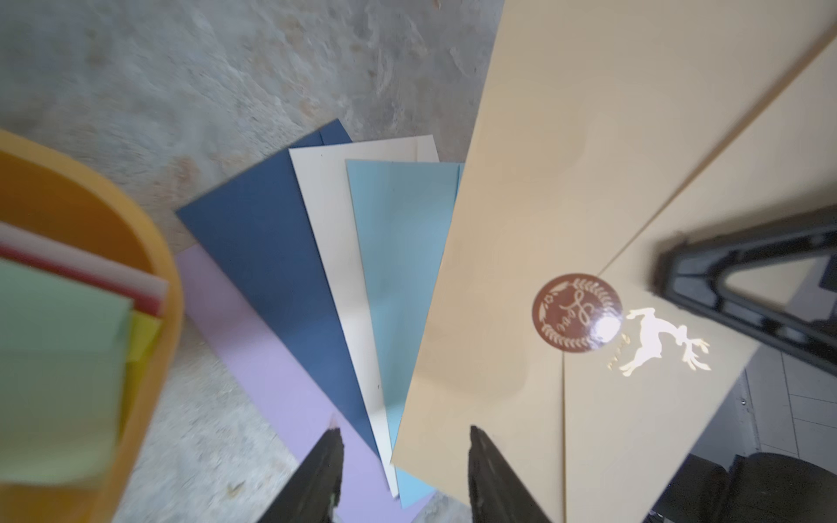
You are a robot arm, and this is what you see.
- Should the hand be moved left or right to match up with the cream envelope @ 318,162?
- The cream envelope @ 318,162? left.
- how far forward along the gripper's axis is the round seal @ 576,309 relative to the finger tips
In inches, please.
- 1.5 inches in the pointing direction.
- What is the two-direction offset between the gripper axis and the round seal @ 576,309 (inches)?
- To line the gripper up with the round seal @ 576,309 in its own frame, it should move 2.7 inches right and 0.8 inches up.
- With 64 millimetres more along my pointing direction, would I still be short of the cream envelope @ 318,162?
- Yes.
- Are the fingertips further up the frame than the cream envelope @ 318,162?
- No.
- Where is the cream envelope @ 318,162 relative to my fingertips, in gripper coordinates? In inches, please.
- You'd move 2.2 inches left, 2.5 inches up and 5.0 inches forward.
